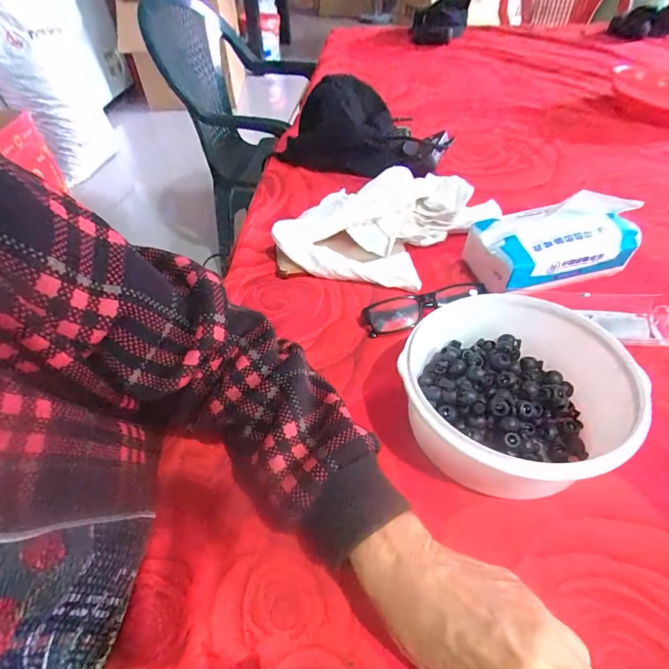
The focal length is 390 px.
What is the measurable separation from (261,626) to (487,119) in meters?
0.94

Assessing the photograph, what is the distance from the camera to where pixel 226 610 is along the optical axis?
9.49 inches

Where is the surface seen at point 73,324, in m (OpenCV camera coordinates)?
(-0.130, -0.004, 0.193)

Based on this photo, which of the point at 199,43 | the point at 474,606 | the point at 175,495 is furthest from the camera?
the point at 199,43

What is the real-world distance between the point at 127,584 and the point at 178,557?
4.0cm

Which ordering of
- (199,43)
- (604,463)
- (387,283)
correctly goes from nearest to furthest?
(604,463) → (387,283) → (199,43)

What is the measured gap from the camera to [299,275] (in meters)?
0.49

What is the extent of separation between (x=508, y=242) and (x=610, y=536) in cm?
29.2

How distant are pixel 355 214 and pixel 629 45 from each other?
1294 mm

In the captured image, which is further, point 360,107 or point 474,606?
point 360,107

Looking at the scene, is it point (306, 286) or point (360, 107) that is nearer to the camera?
point (306, 286)

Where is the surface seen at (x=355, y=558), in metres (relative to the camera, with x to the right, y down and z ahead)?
(0.011, 0.123, 0.205)

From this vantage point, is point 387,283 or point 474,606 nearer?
point 474,606

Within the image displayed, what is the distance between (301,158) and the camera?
0.75 meters

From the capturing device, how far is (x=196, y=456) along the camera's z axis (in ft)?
1.05

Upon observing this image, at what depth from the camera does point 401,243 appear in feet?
1.72

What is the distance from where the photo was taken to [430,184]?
52.1cm

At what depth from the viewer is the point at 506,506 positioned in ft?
0.94

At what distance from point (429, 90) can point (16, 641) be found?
1.13m

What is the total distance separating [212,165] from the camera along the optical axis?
1041 mm

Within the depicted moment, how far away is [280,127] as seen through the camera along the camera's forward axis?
0.87 m

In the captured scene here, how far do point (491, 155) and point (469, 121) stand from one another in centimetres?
17.0

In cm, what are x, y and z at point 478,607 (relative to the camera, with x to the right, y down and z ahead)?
(7.0, 13.4, 18.3)
